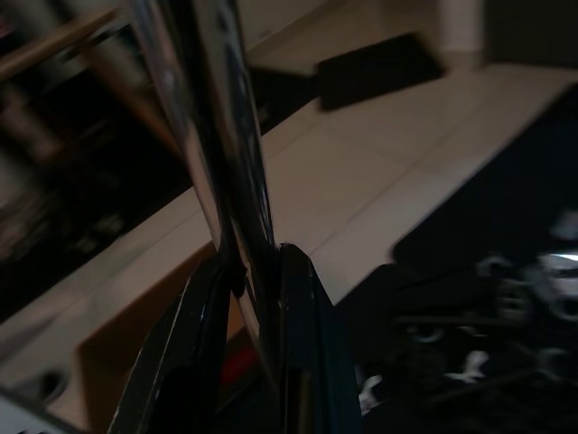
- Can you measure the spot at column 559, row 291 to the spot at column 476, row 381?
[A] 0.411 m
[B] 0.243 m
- B
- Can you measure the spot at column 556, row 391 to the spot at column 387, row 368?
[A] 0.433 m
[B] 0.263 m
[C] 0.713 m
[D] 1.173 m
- B
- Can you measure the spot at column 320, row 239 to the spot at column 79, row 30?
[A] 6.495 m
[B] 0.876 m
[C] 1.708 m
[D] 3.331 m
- B
